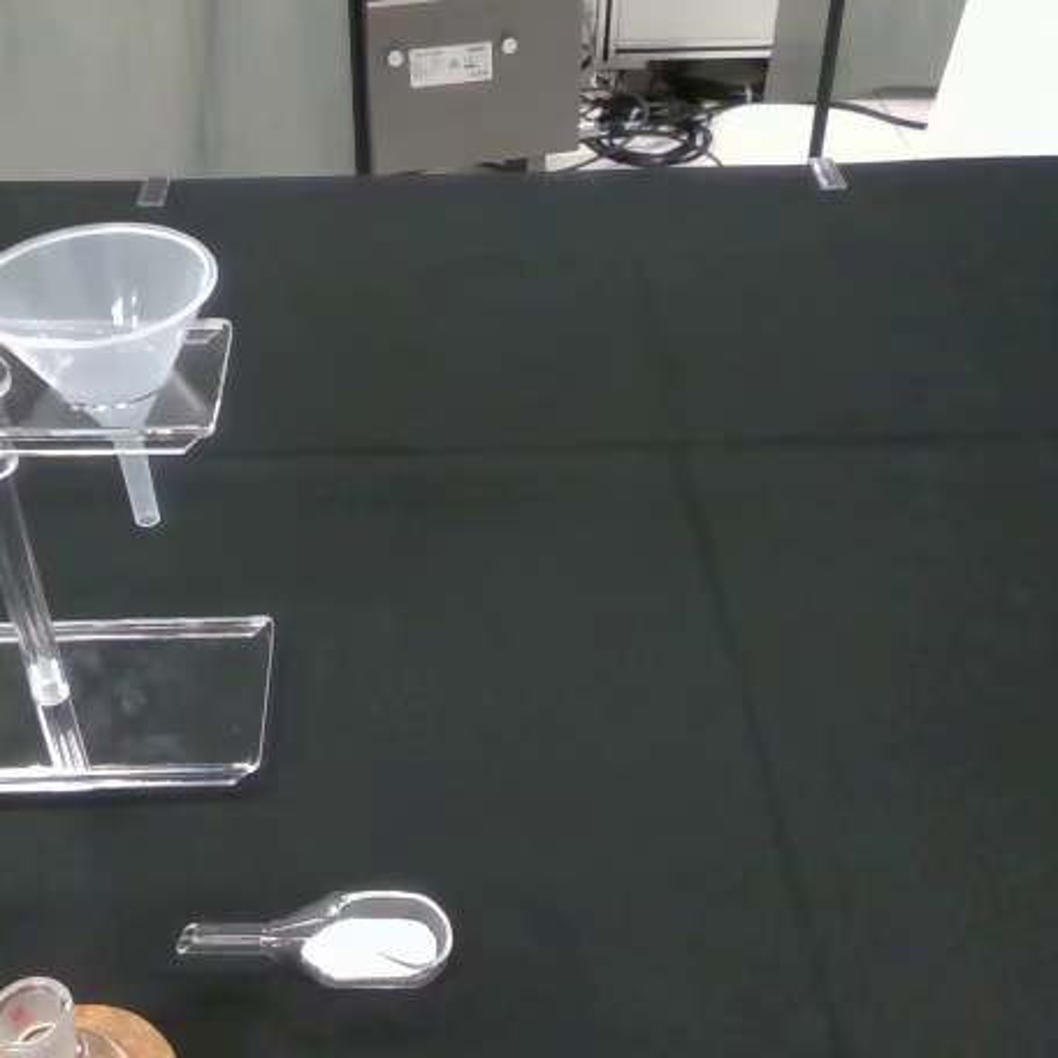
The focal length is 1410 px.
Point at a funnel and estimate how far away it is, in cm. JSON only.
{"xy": [93, 314], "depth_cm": 54.1}
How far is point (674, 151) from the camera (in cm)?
218.2
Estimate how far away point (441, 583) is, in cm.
72.4
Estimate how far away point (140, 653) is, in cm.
68.4
